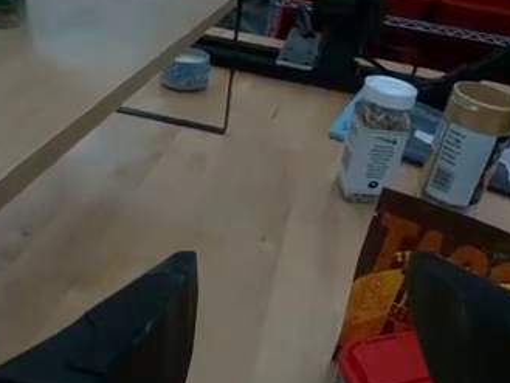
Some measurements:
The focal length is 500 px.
greater camera distance (the brown packet near <413, 225>, the jar near <377, 135>): jar
the jar near <377, 135> longest dimension (cm): 11
the jar near <377, 135> width (real) (cm): 5
